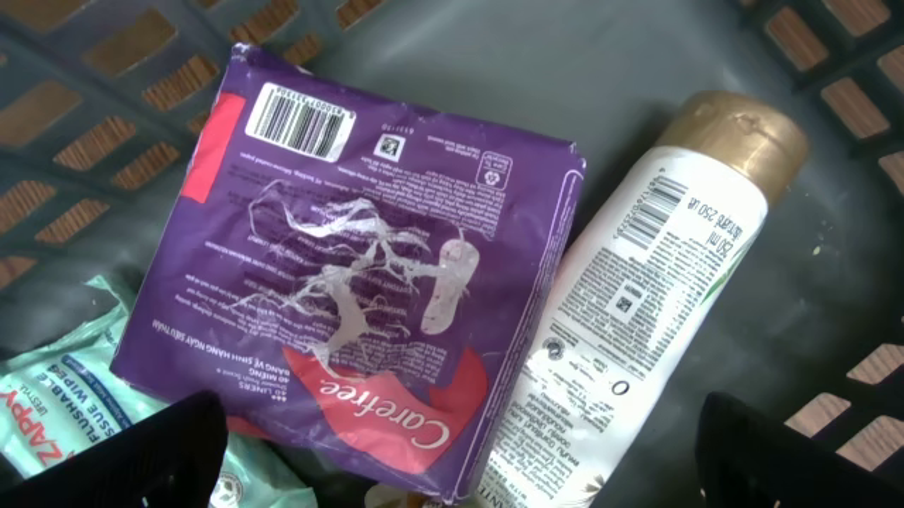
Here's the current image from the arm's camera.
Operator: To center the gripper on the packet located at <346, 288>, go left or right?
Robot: Left, I think.
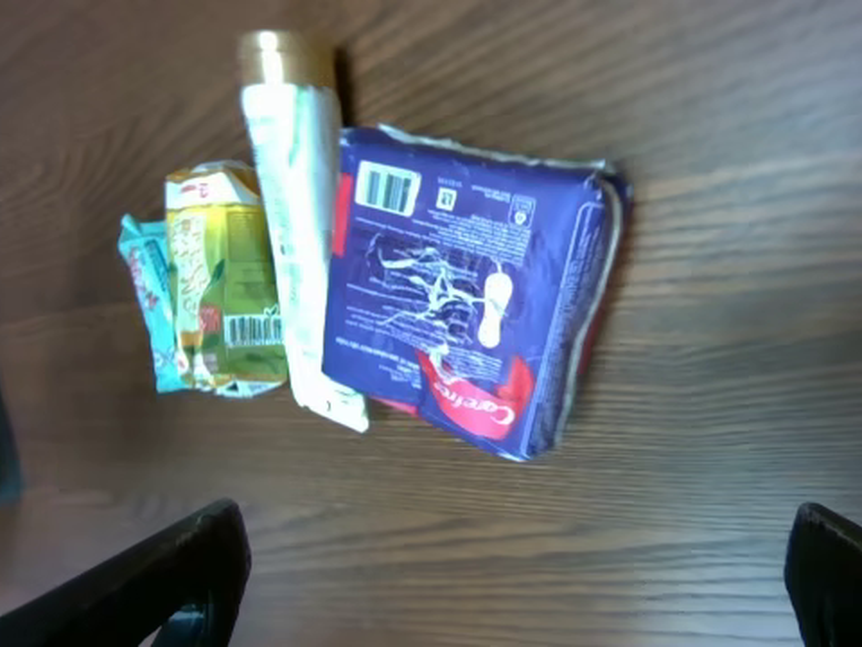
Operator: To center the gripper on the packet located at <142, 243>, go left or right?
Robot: Left, I think.
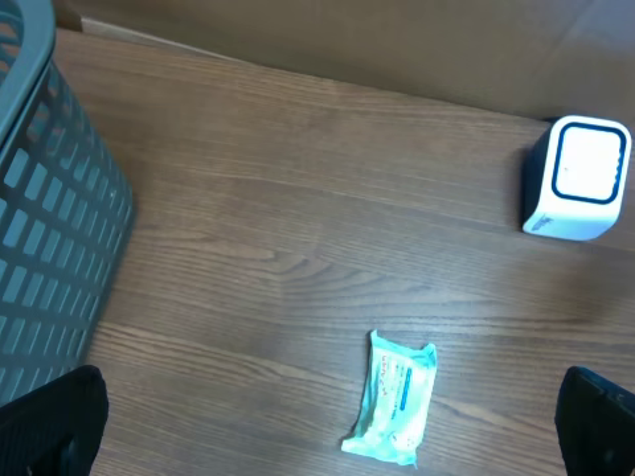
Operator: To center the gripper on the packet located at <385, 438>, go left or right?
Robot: Right, I think.
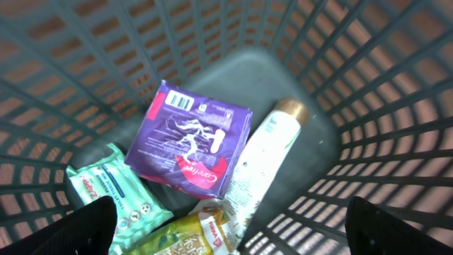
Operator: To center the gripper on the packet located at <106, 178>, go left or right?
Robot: Left, I think.
